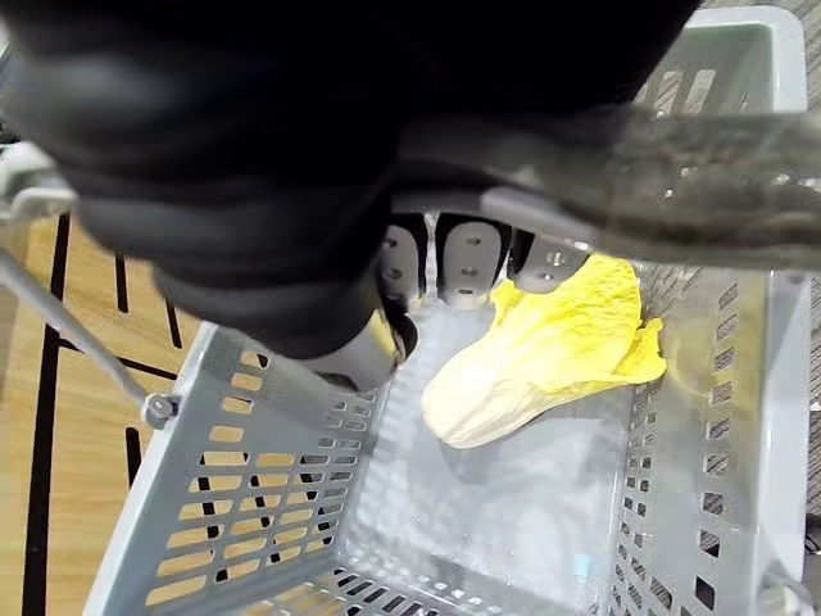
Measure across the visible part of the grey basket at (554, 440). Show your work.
Real size ≈ 26.3 cm
Opposite edges: (152, 440), (806, 440)
Size in pixels = 806 − 152 = 654 px
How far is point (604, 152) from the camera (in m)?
0.056
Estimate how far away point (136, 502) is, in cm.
19.2
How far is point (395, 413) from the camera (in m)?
0.361
